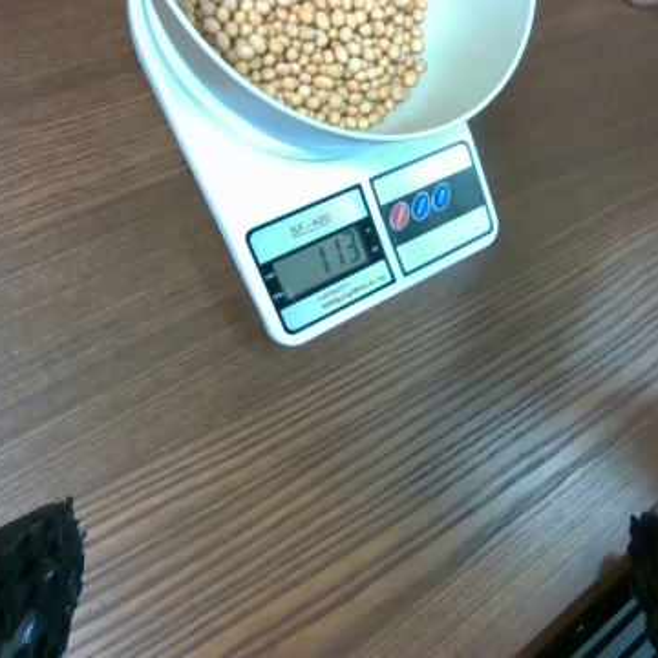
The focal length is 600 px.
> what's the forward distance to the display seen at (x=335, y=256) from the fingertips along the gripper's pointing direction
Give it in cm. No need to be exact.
22 cm.
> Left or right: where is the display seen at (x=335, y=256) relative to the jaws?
Left.
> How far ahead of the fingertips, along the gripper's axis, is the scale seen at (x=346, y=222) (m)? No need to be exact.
0.22 m.
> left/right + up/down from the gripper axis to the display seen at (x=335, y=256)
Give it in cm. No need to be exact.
Left by 2 cm; down by 3 cm.
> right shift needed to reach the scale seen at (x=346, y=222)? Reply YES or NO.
NO.
